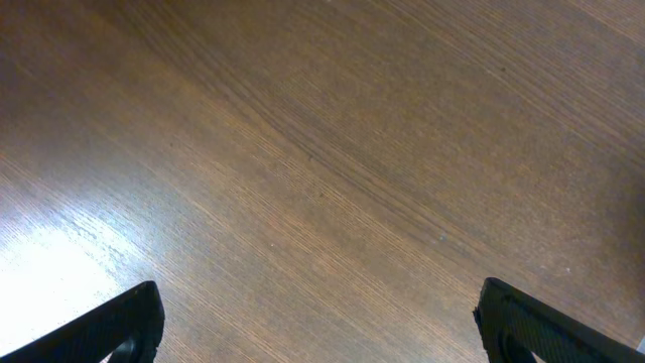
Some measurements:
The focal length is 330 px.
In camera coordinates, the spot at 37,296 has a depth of 0.339m.
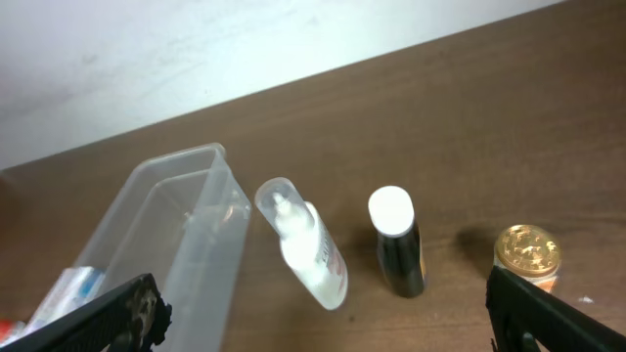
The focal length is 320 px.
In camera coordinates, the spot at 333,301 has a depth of 0.286m.
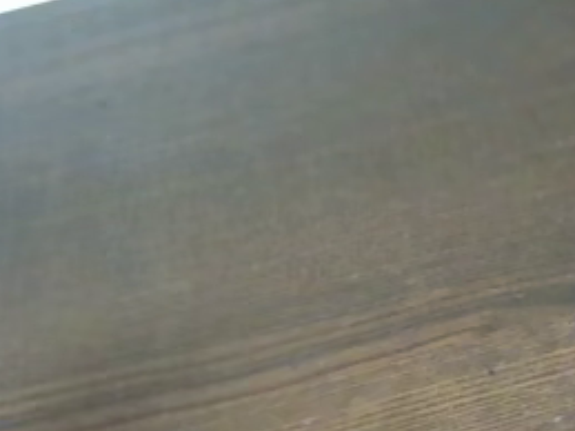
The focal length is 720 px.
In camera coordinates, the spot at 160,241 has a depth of 0.355m.
